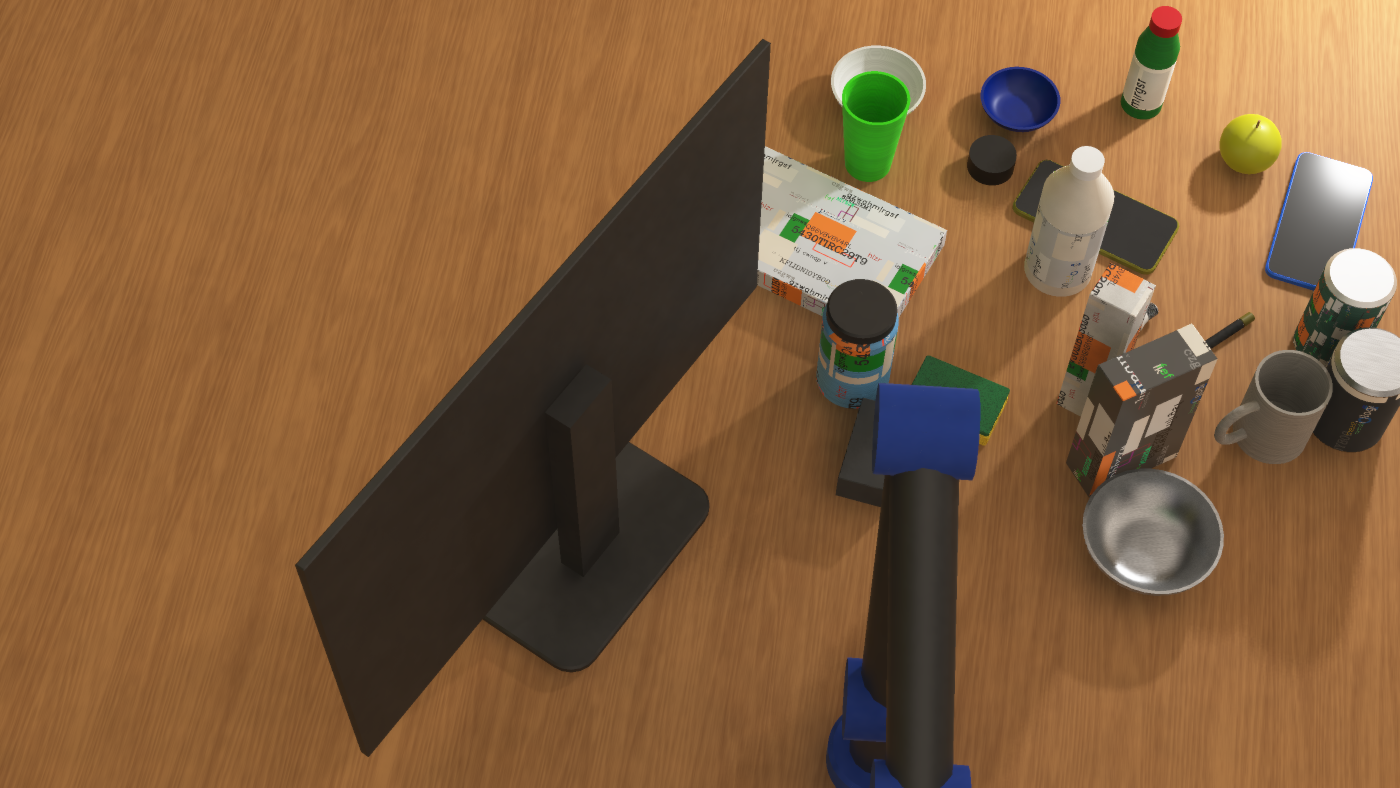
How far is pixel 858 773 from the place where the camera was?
70.22 inches

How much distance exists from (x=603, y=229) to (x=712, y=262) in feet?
0.87

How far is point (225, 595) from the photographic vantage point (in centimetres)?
190.1

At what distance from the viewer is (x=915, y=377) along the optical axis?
199.6cm

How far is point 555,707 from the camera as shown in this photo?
184.9 centimetres

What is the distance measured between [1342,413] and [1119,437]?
0.23 m

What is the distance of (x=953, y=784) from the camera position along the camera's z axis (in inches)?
61.33

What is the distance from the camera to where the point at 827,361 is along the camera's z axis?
1953 mm

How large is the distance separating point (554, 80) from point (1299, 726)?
0.98m

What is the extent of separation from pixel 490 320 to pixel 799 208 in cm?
32.4

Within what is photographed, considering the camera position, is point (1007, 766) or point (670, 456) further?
point (670, 456)

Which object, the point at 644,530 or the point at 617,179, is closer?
the point at 644,530

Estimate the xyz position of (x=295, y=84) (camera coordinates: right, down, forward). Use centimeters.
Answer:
(-42.0, -32.1, 219.8)

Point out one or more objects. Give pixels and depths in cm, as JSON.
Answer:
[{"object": "box", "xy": [1105, 331], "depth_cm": 187.5}, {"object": "monitor", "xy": [542, 440], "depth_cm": 170.9}]

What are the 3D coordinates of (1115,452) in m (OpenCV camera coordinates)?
(0.372, 0.052, 1.897)

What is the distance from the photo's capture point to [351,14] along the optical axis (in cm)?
224.6

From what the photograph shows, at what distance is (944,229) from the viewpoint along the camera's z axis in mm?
2079

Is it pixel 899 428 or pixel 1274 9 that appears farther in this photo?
pixel 1274 9
